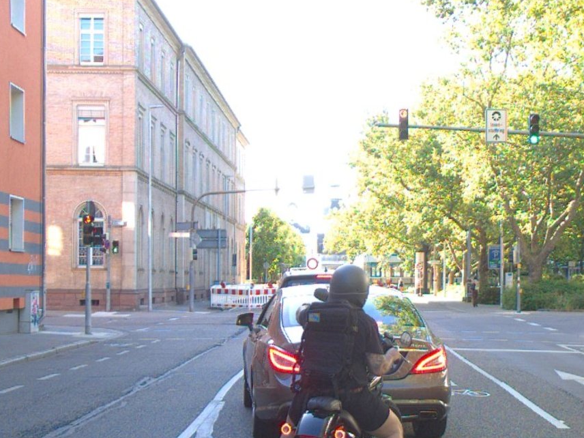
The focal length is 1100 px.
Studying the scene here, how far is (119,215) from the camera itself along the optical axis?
48.8 meters

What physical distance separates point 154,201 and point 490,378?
38282 millimetres

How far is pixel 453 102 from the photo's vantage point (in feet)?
174

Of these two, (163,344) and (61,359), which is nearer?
(61,359)

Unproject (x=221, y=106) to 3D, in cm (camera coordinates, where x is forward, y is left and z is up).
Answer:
(7987, 504, 769)

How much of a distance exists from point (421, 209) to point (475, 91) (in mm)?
20682

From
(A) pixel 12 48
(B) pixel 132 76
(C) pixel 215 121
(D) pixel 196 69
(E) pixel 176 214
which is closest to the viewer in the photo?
(A) pixel 12 48

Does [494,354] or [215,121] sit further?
[215,121]

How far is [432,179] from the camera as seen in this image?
7059cm

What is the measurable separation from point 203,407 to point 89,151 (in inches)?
1475

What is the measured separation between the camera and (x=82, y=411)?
13.2 m

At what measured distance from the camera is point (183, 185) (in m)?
61.3

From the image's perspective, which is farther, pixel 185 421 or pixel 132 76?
pixel 132 76

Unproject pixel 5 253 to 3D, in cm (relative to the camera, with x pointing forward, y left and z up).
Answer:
(2812, 716, -84)

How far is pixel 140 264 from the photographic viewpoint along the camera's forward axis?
51005 millimetres

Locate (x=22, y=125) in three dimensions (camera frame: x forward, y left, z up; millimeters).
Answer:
(30092, 7167, 2363)

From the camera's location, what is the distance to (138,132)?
50.0 metres

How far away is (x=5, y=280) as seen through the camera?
28115 mm

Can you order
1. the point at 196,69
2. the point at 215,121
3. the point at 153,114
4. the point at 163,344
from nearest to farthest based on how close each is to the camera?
the point at 163,344
the point at 153,114
the point at 196,69
the point at 215,121

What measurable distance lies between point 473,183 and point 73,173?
21.1m

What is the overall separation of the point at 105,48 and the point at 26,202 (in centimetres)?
2026

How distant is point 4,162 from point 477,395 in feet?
56.5

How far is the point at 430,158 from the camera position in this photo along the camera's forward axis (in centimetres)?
7050
